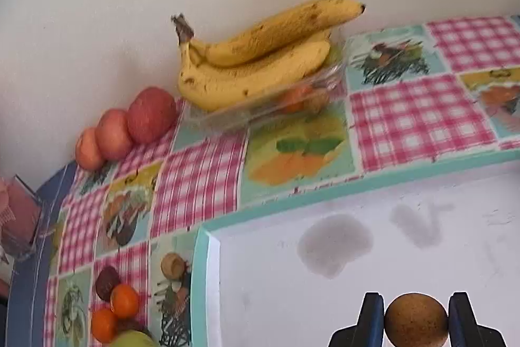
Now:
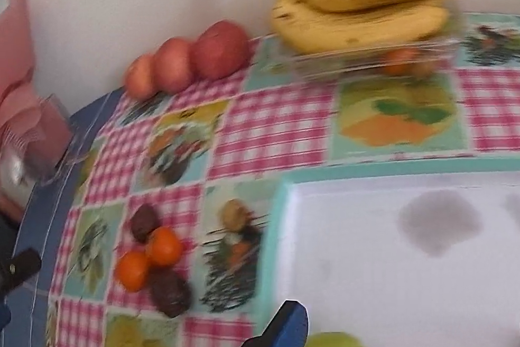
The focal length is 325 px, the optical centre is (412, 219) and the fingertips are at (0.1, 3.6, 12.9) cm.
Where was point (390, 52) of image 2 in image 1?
[285, 93]
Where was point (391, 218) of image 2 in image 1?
[292, 247]
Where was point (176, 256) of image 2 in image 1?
[135, 307]
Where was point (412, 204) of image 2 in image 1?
[309, 233]
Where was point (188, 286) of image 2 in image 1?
[148, 331]
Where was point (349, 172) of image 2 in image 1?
[253, 213]
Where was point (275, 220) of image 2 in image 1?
[196, 268]
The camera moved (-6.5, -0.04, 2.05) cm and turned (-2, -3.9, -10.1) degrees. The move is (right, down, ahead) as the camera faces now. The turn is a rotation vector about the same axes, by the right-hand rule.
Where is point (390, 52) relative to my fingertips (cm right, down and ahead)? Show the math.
Match in image 1: (285, 93)
Lens distortion: too large to triangulate
Depth ~ 26.2 cm
Right of the camera ~ -2.0 cm
Down from the camera ~ -14.9 cm
From the fingertips = (right, down, depth) - fingertips = (-2.0, -14.9, 26.2) - (0.1, 3.6, 12.9) = (-2.1, -18.5, 13.3) cm
If I closed now, would that point be between the fingertips? no
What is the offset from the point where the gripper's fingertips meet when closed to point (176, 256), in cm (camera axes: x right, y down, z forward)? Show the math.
Match in image 1: (135, 307)
Lens distortion: too large to triangulate
Depth ~ 21.9 cm
Right of the camera ~ -19.9 cm
Down from the camera ~ 3.1 cm
From the fingertips = (right, down, depth) - fingertips = (-19.9, 3.1, 21.9) - (0.1, 3.6, 12.9) = (-20.0, -0.5, 9.0) cm
If I closed now, would that point be between the fingertips? no
